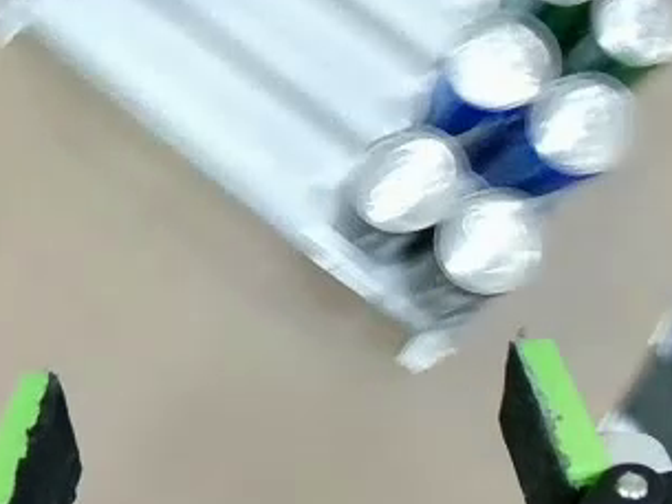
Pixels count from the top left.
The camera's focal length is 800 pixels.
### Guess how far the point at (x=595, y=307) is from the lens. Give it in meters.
0.527

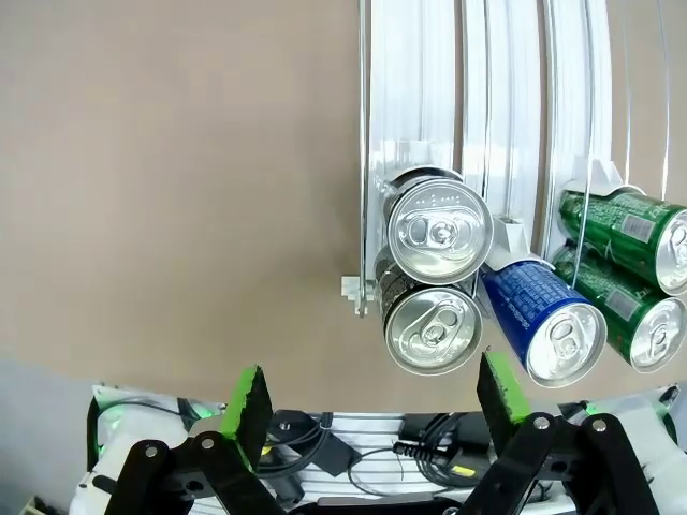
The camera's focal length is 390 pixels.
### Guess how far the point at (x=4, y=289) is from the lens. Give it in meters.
0.345

